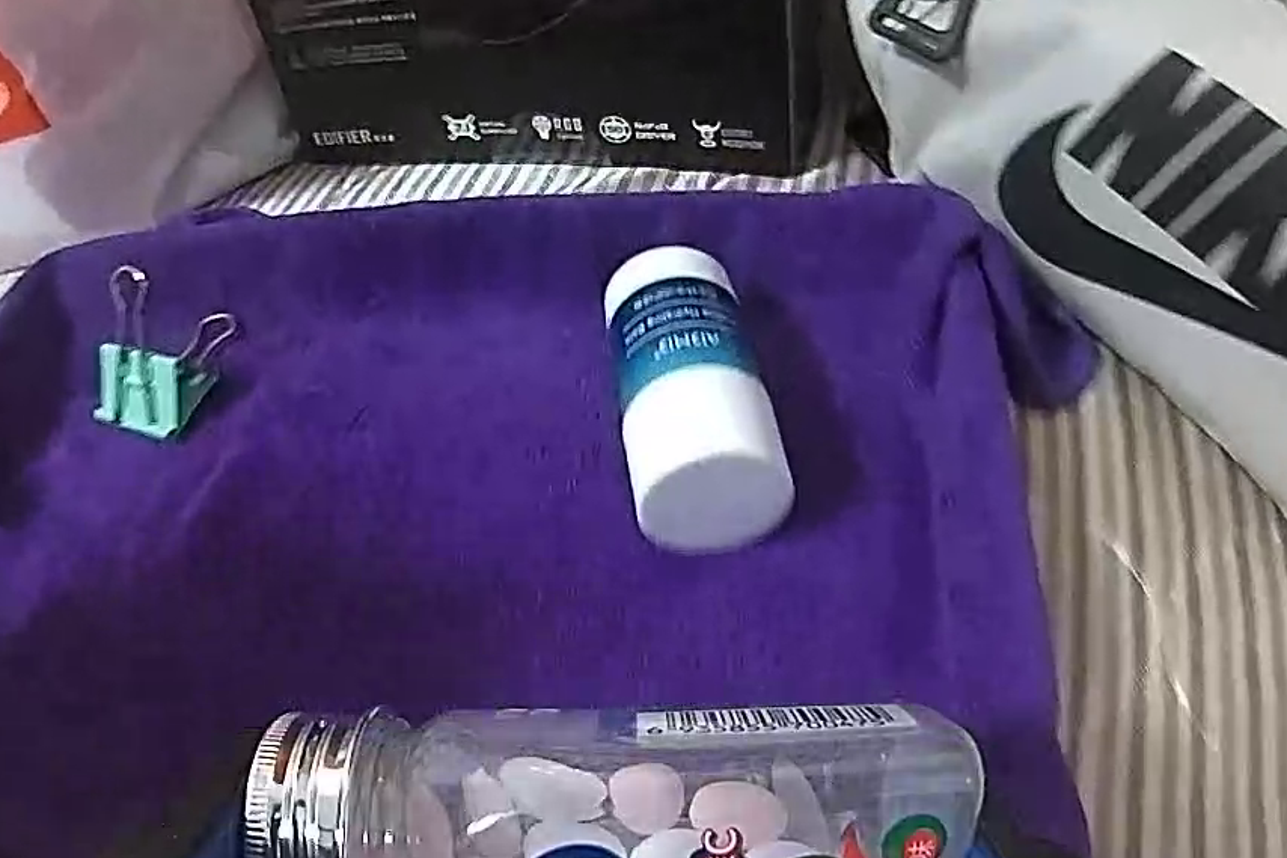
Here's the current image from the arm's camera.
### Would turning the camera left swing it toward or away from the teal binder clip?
toward

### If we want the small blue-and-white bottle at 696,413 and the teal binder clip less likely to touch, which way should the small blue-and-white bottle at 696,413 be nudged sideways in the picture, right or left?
right

